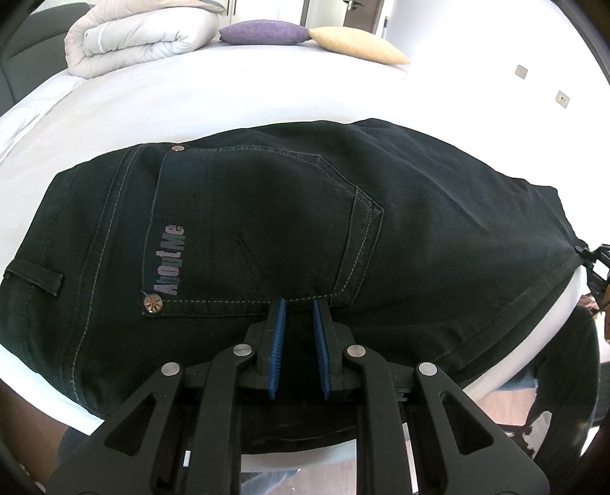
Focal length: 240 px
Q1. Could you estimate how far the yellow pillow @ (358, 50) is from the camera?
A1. approx. 65.2 cm

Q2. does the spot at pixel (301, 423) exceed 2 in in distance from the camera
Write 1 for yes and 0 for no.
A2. 1

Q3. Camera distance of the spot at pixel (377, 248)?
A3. approx. 16.1 cm

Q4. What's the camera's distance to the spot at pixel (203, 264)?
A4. approx. 13.7 cm

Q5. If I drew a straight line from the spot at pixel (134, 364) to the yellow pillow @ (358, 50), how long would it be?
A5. approx. 105.4 cm

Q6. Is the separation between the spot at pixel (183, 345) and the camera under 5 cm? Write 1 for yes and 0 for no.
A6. 0

